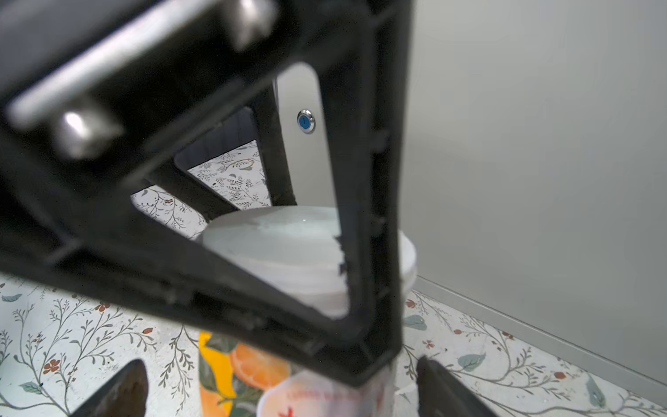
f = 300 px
Operator: i need the depth for the spot at (x=509, y=334)
Report lengths in cm. Tell me briefly.
Robot: I'd say 34.7 centimetres.
Operator: what's the real distance the spot at (x=503, y=0) to the spot at (x=421, y=368)
Report lengths in cm. Tell me briefly.
Robot: Looks like 24.5 centimetres.
Operator: From this vantage point, how far off is the spot at (x=503, y=0) in cm? Tell me briefly.
Robot: Somewhere near 23.2 centimetres.
Operator: Which sits further from the lens, the spot at (x=617, y=354) or the spot at (x=205, y=396)? Tell me briefly.
Robot: The spot at (x=617, y=354), it's more distant.
Operator: What's the distance to the spot at (x=470, y=413) from the camera position in cm? Tell me briefly.
Robot: It's 7.5 centimetres away.
Operator: Depth check: is the spot at (x=628, y=188) in front of the spot at (x=421, y=368) from the camera's point of view? Write 1 for yes and 0 for no.
Robot: 0
